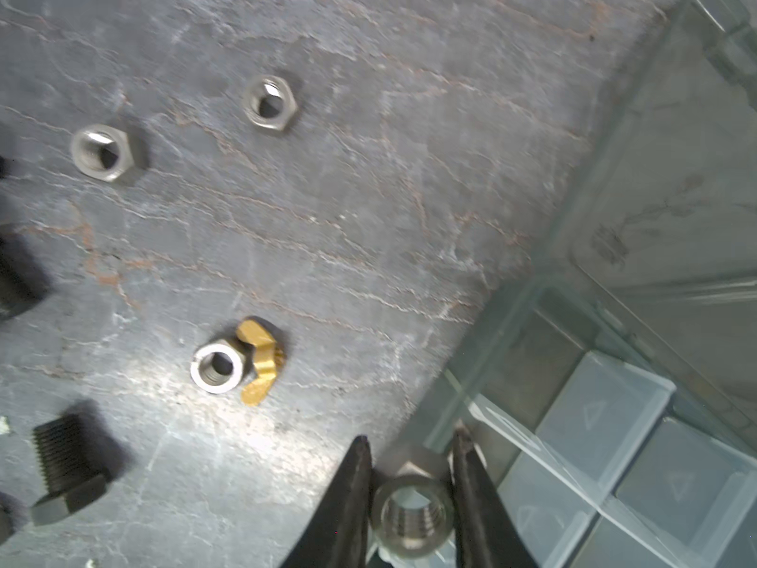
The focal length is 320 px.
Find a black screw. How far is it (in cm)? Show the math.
Location: (74, 482)
Endpoints: (39, 426), (74, 512)
Apparent size = √((74 − 39)² + (512 − 426)²) = 93 px
True size ≈ 4.0 cm
Distance from the camera = focal length × true size ÷ apparent size = 320 × 4.0 ÷ 93 = 13.8 cm
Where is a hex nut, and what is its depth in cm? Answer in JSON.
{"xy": [106, 152], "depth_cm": 15.5}
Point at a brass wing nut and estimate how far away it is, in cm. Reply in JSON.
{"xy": [254, 334], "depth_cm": 16.8}
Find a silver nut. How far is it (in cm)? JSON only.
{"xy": [270, 105], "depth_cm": 16.6}
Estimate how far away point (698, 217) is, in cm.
20.9
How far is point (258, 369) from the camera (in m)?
0.161
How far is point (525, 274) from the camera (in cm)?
19.4
